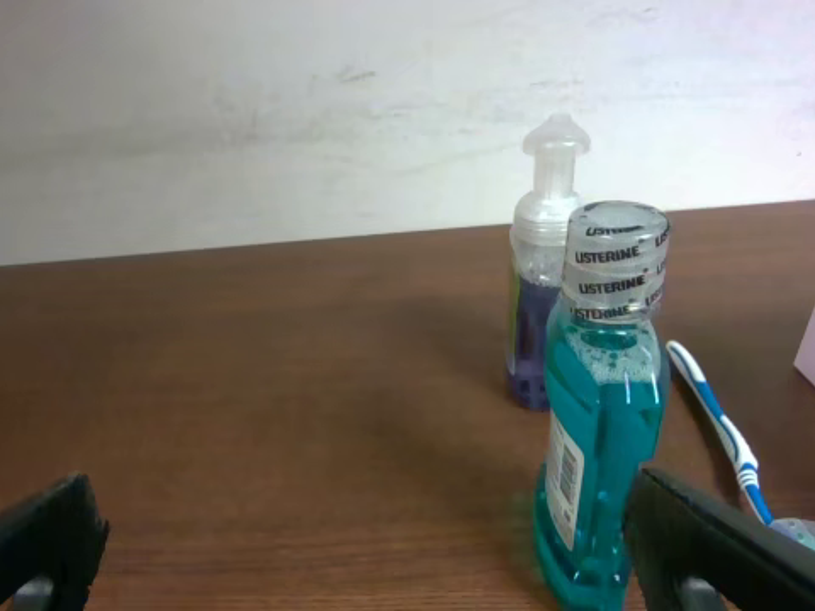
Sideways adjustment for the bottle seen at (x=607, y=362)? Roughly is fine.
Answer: About 3 inches right.
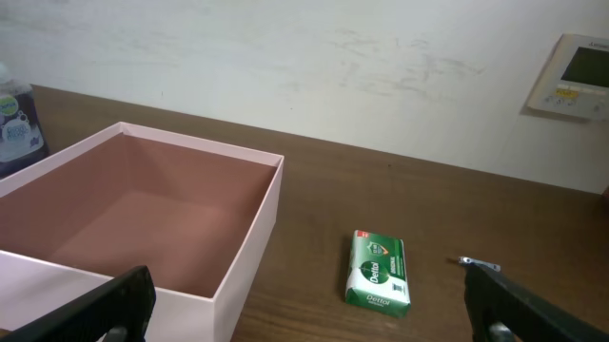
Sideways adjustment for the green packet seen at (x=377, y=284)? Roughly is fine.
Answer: About 3 inches right.
